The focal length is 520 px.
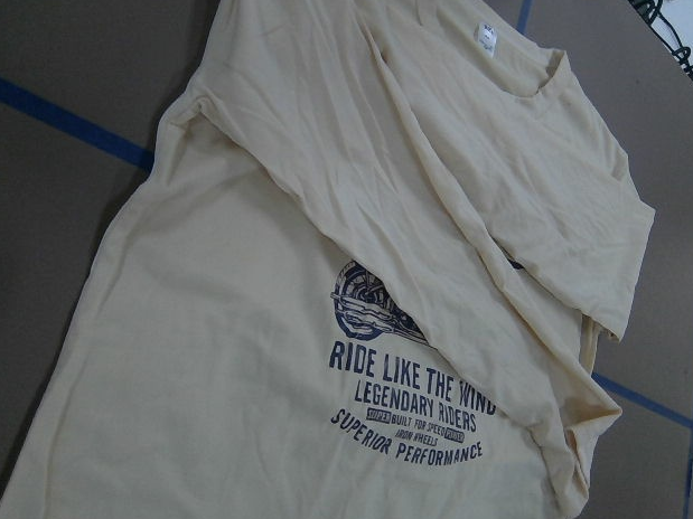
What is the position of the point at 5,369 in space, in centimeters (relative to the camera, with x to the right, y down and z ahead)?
(-14.5, 4.7, 22.1)

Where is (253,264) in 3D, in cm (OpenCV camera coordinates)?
(-5.1, 0.3, 28.6)

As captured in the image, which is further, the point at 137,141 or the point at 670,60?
the point at 670,60

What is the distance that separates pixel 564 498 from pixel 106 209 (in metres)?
0.40

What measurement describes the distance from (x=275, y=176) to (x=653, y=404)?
46.6cm

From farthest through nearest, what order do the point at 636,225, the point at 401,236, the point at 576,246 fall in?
the point at 636,225 → the point at 576,246 → the point at 401,236

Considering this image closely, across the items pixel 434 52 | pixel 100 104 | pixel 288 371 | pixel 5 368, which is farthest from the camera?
pixel 434 52

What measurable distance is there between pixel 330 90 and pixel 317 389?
181 millimetres

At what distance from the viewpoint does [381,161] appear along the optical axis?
343mm

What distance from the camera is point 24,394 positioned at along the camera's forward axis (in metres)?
0.22

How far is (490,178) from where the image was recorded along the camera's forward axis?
39.2 cm

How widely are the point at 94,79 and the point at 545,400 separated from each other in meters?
0.38

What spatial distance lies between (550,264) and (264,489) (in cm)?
28.5

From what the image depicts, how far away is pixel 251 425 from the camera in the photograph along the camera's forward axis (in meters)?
0.28

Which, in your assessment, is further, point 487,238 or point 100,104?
point 487,238

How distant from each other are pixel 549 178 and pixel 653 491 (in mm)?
337

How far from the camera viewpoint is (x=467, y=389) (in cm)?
37.7

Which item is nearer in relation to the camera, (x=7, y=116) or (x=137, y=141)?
(x=7, y=116)

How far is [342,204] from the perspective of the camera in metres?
0.32

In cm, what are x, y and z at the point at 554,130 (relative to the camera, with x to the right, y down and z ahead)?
(18.6, -11.6, 46.5)

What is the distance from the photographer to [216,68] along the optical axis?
0.917 ft

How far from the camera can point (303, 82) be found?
1.016ft

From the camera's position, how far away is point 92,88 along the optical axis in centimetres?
24.8
